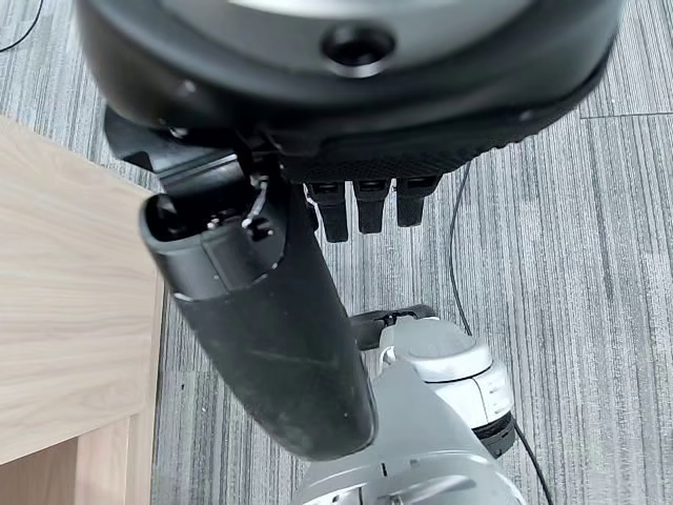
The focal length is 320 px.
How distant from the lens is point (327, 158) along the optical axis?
0.062 m

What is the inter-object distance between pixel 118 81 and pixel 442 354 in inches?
12.00

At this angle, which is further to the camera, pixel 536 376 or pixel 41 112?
pixel 41 112

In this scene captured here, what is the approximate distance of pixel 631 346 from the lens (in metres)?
0.535

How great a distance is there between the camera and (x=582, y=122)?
1.945 feet

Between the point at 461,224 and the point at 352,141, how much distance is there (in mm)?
595

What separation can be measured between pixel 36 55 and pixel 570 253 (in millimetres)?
1363

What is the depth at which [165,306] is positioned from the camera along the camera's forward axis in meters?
0.668

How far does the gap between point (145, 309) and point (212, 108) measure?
680 millimetres

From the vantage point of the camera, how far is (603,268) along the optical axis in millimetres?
556

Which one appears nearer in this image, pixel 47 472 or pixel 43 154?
pixel 43 154

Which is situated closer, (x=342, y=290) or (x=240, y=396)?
(x=240, y=396)

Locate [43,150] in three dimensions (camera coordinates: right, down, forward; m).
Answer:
(-0.394, -0.152, 0.429)

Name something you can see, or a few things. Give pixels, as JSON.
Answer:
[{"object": "grey striped carpet", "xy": [588, 210]}]

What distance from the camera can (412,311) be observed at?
0.569 metres

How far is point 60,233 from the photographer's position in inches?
18.16

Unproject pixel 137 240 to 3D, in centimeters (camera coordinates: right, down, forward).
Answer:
(-37.5, -4.4, 60.4)

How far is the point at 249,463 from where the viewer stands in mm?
605
